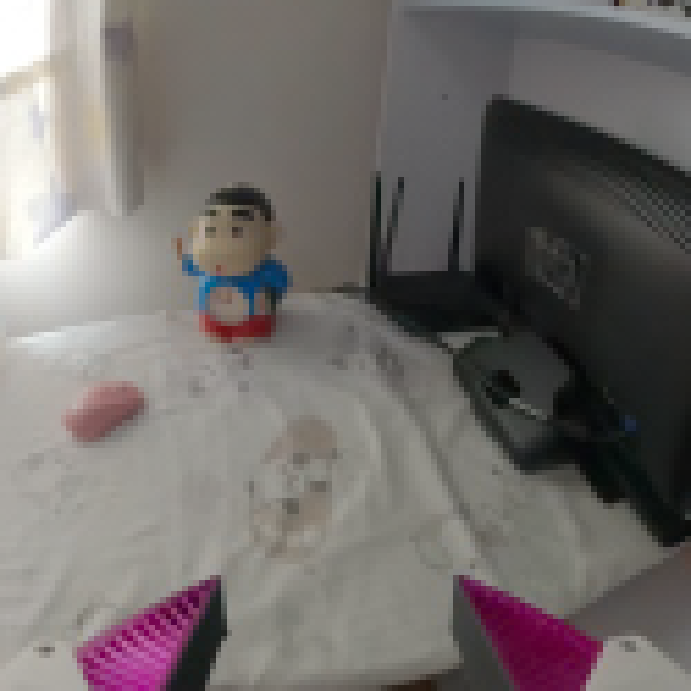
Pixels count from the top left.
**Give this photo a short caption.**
Cartoon figure and monitor on a table

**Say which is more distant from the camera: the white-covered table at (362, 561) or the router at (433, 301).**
the router

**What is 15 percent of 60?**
9

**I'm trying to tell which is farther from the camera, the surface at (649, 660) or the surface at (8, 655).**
the surface at (8, 655)

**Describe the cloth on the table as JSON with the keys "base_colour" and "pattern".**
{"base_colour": "white", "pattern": "scattered faded printed designs"}

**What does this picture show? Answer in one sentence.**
A gripper's two magenta-and-grey fingers reach over a cloth-covered table holding a cartoon boy figure, a small pink object, a black router and a black monitor seen from behind.

